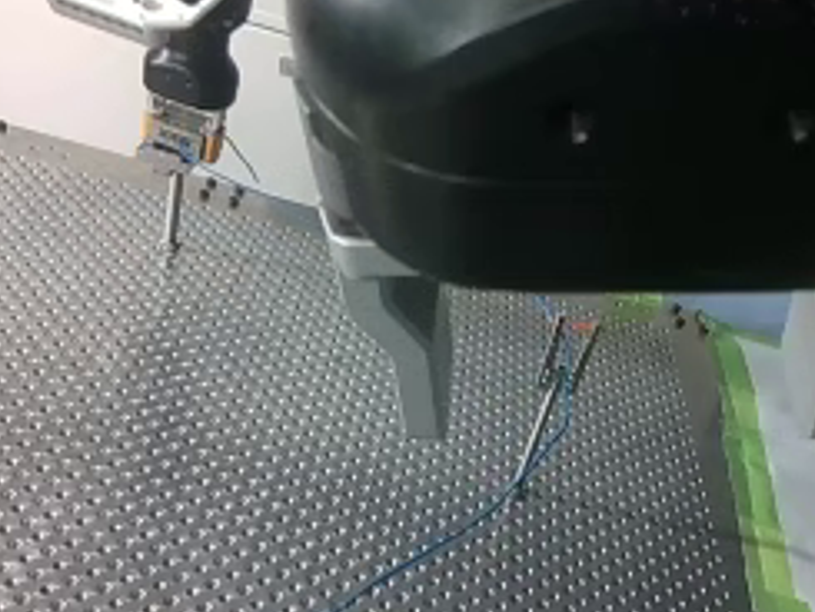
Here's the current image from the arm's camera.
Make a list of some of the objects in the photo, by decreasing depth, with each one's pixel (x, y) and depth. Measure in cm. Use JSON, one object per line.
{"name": "green tape", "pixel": [643, 307], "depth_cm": 114.5}
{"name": "metal rod stand", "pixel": [171, 227], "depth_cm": 94.1}

